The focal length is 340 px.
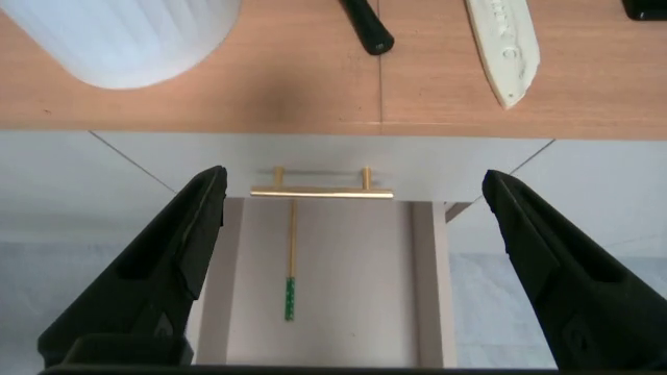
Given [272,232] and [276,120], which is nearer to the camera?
[276,120]

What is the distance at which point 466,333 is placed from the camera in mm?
933

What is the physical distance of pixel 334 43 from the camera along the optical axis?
276 millimetres

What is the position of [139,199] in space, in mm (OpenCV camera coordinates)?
(-271, 18, 479)

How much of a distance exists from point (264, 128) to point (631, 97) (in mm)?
282

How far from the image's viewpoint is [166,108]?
10.15 inches

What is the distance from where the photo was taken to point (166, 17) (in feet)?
0.694

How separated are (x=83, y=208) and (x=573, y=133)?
0.635 meters

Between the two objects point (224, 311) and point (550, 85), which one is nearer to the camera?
point (550, 85)

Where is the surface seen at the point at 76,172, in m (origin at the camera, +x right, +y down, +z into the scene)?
(-0.286, -0.016, 0.380)

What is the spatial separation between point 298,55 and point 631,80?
0.263 m

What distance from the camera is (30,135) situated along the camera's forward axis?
0.297 meters

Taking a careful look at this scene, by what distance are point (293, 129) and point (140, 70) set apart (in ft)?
0.367

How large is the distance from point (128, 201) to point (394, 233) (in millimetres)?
434

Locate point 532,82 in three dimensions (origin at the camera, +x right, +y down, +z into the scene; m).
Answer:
(0.156, -0.082, 0.265)

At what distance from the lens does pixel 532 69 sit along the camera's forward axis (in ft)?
0.871

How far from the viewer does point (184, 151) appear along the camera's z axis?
32.9 cm

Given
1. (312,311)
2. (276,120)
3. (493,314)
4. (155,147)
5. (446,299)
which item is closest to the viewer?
(276,120)

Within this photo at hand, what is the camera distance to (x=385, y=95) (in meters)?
0.261

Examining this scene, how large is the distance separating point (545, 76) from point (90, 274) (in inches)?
46.32

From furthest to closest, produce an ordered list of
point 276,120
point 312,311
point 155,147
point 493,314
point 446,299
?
point 493,314 → point 312,311 → point 446,299 → point 155,147 → point 276,120

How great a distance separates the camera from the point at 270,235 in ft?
2.054

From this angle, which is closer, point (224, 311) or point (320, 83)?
point (320, 83)
